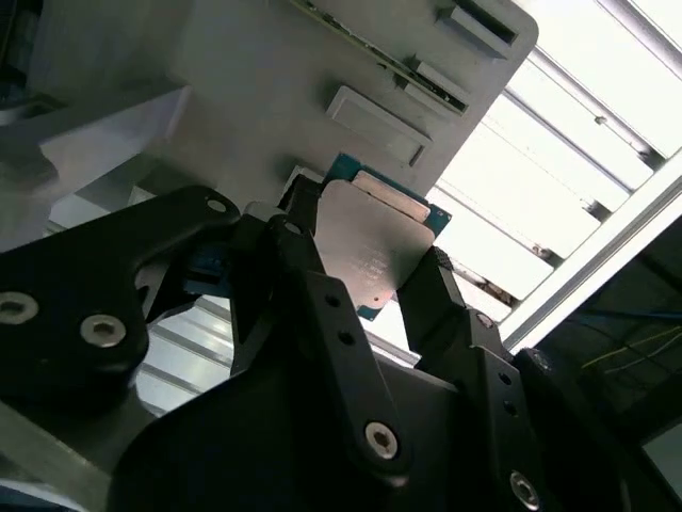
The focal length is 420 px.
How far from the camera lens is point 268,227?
11.1cm

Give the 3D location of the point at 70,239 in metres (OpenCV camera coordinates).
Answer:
(-0.049, -0.002, 0.076)

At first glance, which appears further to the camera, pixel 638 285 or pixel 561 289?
pixel 638 285

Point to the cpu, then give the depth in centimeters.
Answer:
(373, 251), 14.8 centimeters

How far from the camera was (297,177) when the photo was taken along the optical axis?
144 millimetres

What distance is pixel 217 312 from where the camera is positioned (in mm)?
297

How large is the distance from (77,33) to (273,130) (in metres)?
0.107

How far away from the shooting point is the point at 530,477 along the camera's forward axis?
0.071 m

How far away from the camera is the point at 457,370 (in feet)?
0.340

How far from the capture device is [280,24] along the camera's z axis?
206 mm

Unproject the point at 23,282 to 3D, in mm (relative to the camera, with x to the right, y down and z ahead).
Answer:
(-49, 5, 65)

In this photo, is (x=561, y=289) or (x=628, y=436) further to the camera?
(x=628, y=436)

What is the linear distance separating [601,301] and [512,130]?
1217 millimetres

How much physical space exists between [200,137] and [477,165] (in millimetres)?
158

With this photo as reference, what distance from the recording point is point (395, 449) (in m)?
0.063

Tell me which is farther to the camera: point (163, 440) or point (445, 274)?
point (445, 274)

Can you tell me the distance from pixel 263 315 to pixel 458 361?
5.0 cm

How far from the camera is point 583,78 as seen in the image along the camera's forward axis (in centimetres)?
22.4
